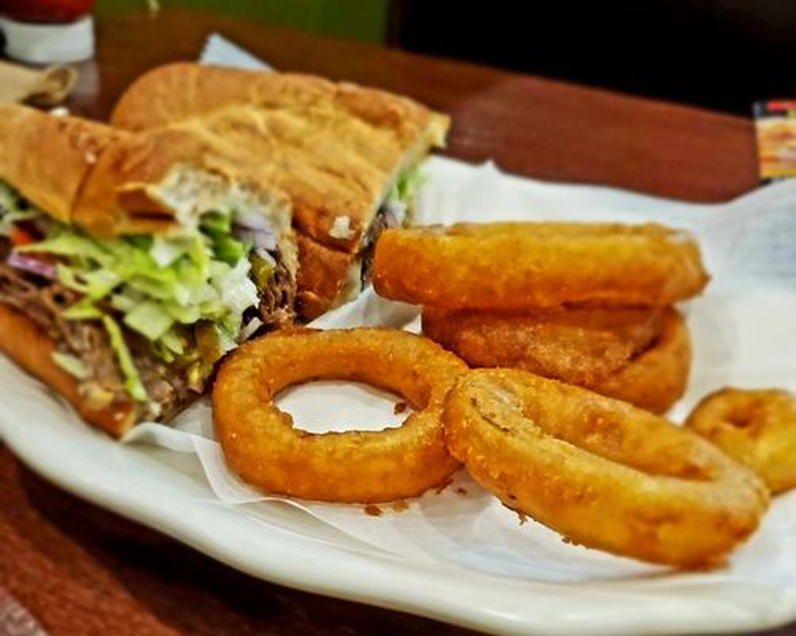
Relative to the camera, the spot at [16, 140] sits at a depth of 39 centimeters.
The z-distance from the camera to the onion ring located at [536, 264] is 41 centimeters.
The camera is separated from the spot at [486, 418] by 36 centimeters.
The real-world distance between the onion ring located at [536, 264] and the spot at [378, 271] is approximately 5 centimeters.
